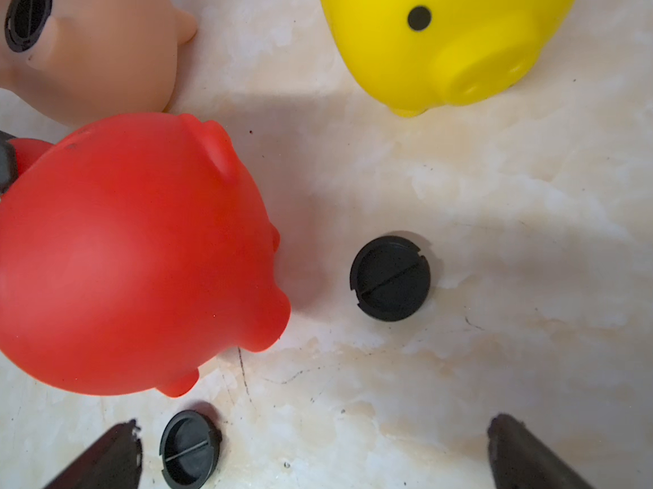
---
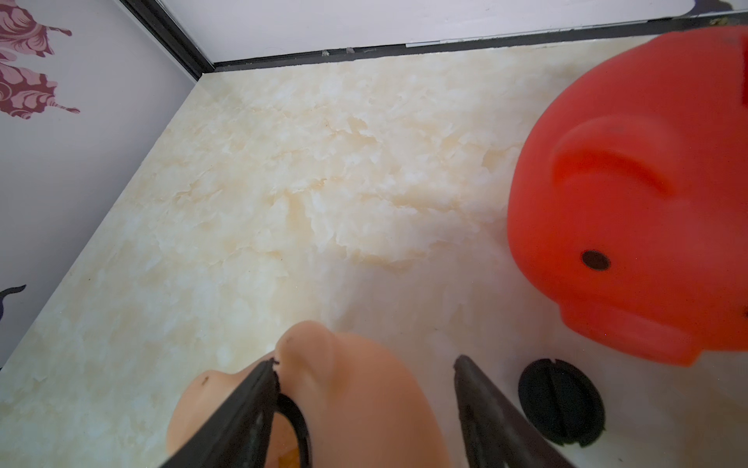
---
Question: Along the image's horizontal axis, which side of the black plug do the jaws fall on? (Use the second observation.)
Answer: Left.

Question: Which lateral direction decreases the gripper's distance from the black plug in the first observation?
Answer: Left.

